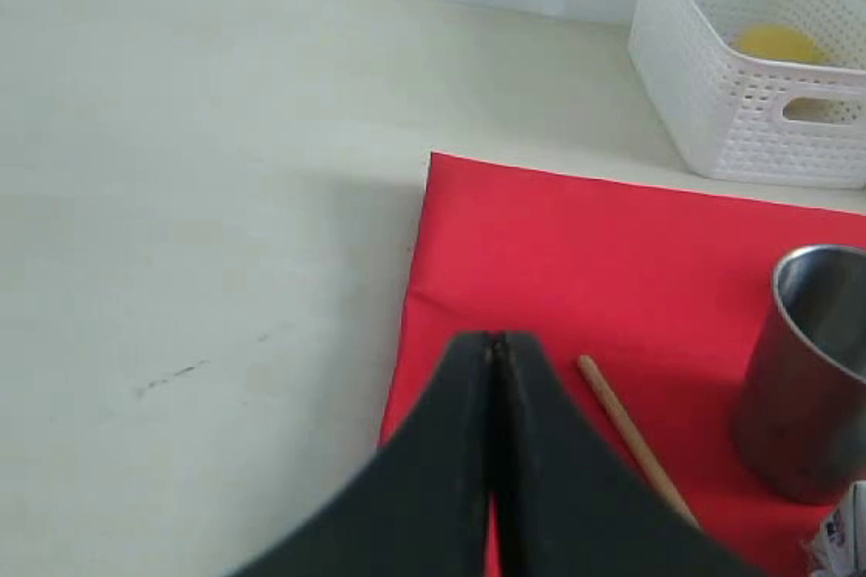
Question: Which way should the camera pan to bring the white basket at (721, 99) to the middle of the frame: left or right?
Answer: right

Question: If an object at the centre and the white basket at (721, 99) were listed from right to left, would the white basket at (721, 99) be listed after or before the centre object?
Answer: before

